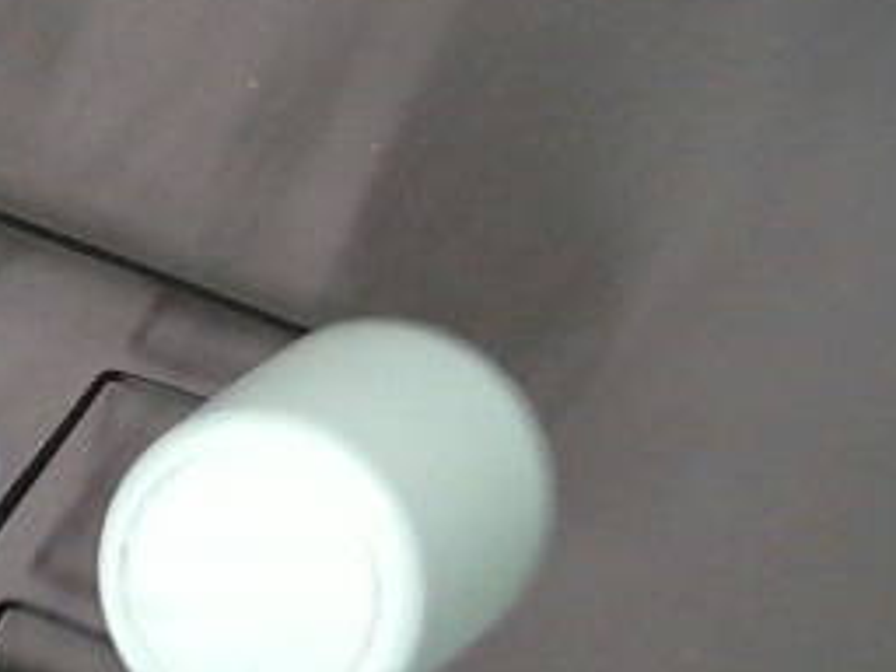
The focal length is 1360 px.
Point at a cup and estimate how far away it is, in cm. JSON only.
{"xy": [341, 523], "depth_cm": 20.7}
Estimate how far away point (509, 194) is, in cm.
36.1
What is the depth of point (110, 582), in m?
0.218
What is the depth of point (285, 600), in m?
0.210
